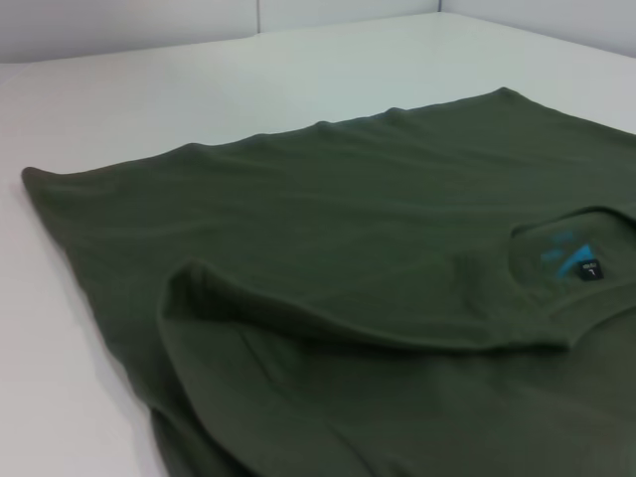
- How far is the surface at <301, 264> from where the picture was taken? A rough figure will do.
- The depth is 38 centimetres.
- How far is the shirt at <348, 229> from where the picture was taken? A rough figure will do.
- The depth is 42 centimetres.
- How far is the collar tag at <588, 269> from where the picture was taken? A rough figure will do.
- The depth is 38 centimetres.
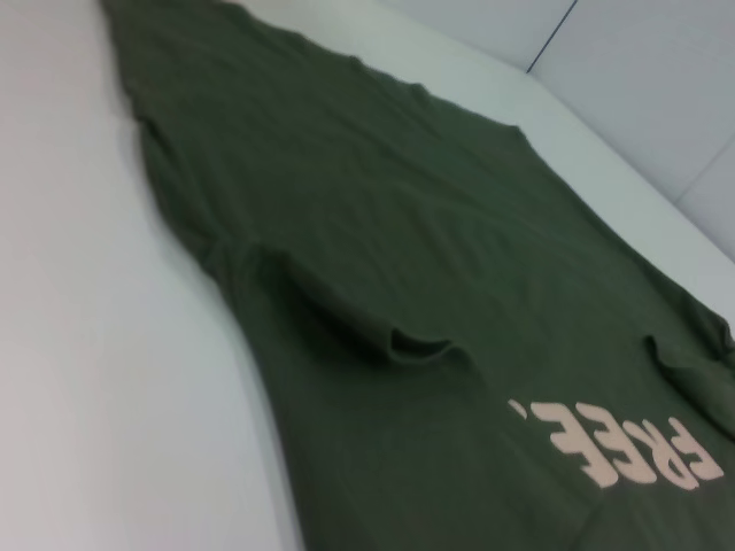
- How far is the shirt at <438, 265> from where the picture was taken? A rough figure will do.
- The depth is 46 centimetres.
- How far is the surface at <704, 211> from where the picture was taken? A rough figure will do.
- The depth is 100 centimetres.
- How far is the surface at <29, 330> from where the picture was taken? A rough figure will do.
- The depth is 26 centimetres.
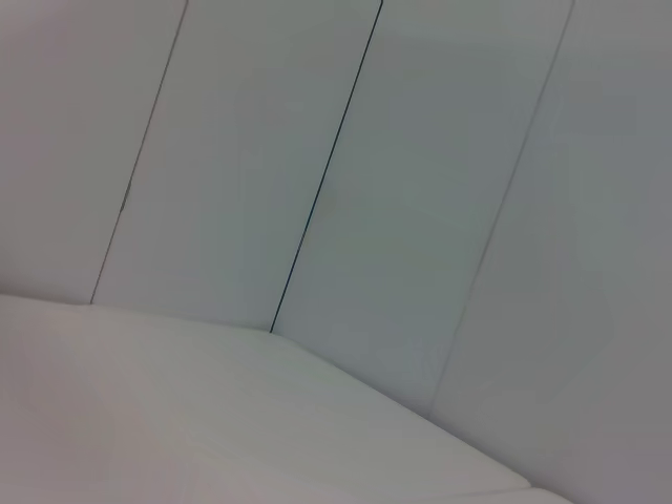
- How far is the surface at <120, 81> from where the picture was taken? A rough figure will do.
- The depth is 92 centimetres.
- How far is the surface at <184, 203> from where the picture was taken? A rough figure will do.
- The depth is 105 centimetres.
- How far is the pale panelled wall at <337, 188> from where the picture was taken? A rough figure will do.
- The depth is 122 centimetres.
